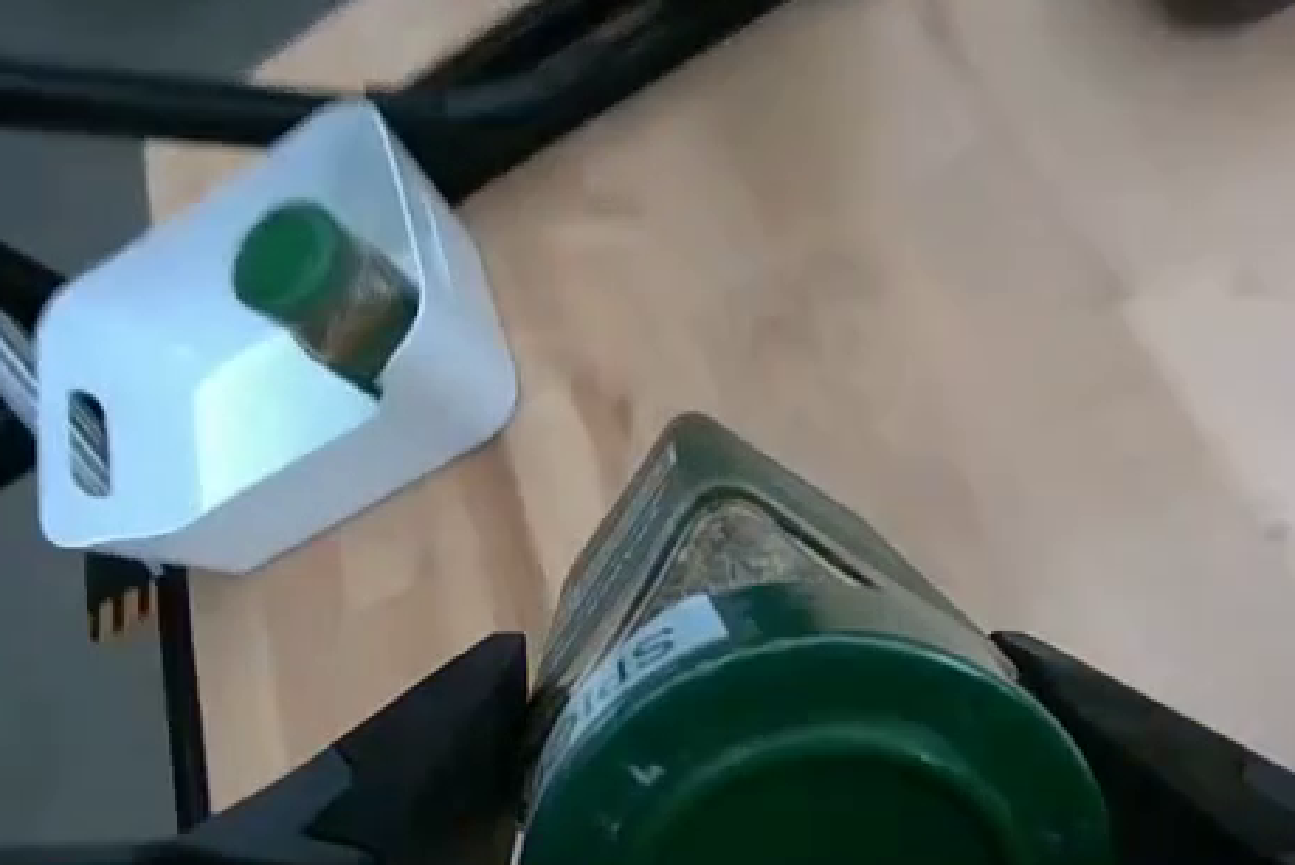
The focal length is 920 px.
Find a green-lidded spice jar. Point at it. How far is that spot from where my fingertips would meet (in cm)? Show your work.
Where the fingertips would meet: pixel (767, 670), depth ≈ 10.9 cm
Green-lidded spice jar: pixel (319, 280), depth ≈ 31.3 cm
Ahead = object depth − fingertip depth = 31.3 − 10.9 = 20.4 cm
Right of the fingertips ≈ -13.4 cm
Down from the fingertips ≈ -9.9 cm
Straight-line distance = √(ahead² + right² + down²) = √(20.4² + (-13.4)² + (-9.9)²) = 26.3 cm
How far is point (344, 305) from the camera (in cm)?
32.4
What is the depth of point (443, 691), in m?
0.09
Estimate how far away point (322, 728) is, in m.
0.39
